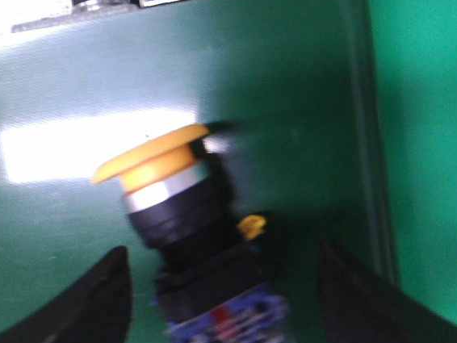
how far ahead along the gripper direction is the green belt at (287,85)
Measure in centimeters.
Approximately 5 centimeters.
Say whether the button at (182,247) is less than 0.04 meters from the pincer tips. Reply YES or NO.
YES.
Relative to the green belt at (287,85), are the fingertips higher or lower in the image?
Lower.
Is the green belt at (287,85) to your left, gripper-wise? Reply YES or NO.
NO.
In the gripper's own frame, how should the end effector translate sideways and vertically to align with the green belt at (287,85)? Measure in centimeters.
2 centimeters to the right and 5 centimeters up.
